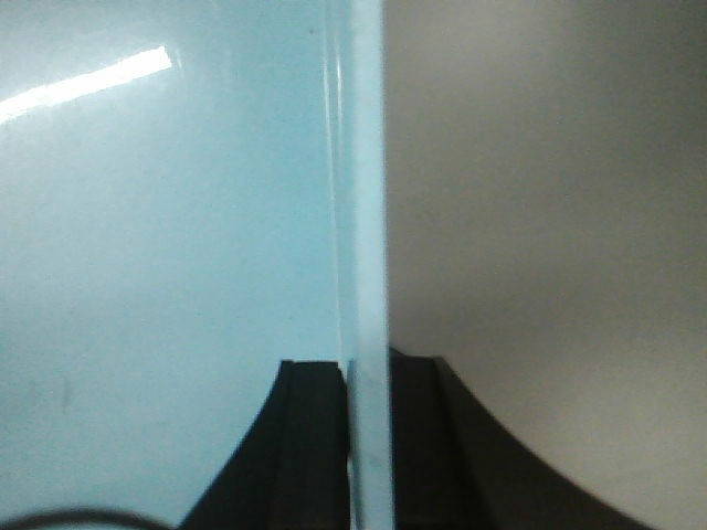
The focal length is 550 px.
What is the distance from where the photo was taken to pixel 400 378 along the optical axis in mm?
100

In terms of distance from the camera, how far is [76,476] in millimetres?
194

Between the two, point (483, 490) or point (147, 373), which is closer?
point (483, 490)

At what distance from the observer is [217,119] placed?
0.183 m

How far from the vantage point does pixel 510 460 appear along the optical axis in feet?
0.254

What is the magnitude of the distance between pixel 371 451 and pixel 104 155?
5.46 inches

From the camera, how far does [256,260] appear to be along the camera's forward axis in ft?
0.629

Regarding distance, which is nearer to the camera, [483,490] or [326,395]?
[483,490]

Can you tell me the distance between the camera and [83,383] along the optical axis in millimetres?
190

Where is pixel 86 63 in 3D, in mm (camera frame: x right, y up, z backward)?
(-84, 58, -174)

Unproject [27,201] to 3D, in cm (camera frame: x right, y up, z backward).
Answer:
(-10.6, 1.4, -18.1)

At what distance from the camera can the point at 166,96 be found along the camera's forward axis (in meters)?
0.179

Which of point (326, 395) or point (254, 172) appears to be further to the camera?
point (254, 172)

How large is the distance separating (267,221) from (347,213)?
0.173 feet

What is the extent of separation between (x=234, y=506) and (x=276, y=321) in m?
0.123

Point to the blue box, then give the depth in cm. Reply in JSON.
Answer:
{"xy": [166, 243], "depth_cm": 18.8}

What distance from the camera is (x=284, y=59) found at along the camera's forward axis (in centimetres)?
18.3
